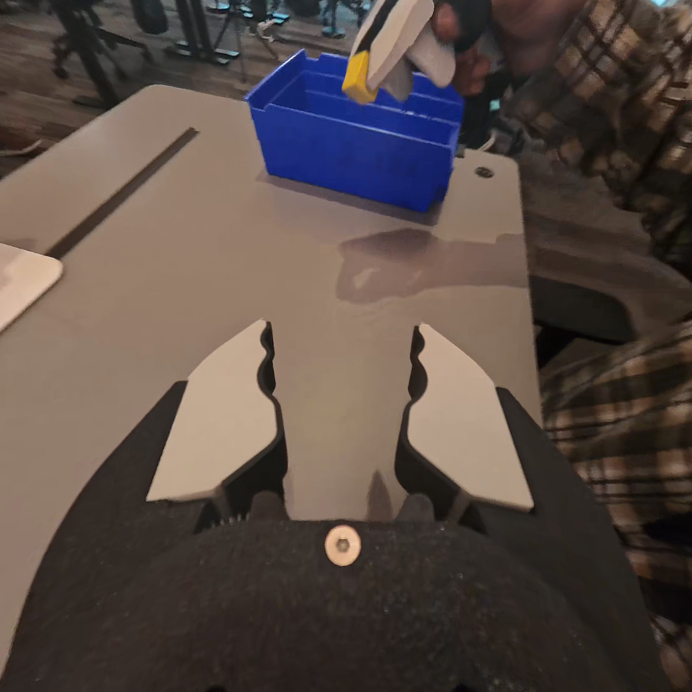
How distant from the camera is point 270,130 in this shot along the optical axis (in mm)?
406

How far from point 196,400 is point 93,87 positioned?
10.680 feet

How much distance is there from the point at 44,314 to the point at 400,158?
0.46 meters

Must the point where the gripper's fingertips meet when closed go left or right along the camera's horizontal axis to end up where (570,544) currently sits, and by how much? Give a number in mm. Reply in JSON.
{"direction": "right", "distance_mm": 43}

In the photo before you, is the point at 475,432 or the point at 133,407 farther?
the point at 133,407

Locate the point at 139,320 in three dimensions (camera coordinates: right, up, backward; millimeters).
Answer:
(-226, 28, -318)

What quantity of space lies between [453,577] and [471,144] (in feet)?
7.75

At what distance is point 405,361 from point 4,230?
20.66 inches

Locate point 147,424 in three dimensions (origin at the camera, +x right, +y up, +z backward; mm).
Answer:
(-51, -20, -75)

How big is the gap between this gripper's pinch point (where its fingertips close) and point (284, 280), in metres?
0.24

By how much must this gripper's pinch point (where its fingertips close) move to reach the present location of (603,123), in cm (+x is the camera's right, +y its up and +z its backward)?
(24.1, 19.7, -12.7)

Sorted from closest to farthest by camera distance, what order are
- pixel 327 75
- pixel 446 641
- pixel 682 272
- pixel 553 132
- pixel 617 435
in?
pixel 446 641 < pixel 617 435 < pixel 553 132 < pixel 682 272 < pixel 327 75

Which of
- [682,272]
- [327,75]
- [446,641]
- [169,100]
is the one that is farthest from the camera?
[169,100]

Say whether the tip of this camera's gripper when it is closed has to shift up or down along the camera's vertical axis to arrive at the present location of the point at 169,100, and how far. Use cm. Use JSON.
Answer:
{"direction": "up", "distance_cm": 47.2}

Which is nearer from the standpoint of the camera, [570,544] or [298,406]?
[570,544]

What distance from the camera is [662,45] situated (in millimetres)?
229

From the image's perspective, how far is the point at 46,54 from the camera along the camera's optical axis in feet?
7.47

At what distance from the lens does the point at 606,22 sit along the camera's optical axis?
8.65 inches

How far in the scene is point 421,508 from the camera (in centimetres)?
5.8

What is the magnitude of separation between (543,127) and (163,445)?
1.337ft

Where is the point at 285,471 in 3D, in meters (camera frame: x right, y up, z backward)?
(-0.016, -0.034, -0.077)

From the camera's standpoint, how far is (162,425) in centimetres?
7.5

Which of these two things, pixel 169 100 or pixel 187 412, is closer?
pixel 187 412

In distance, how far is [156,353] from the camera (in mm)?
300

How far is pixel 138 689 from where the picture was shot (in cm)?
3.6

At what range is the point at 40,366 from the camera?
0.928ft

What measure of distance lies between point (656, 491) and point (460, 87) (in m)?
0.37
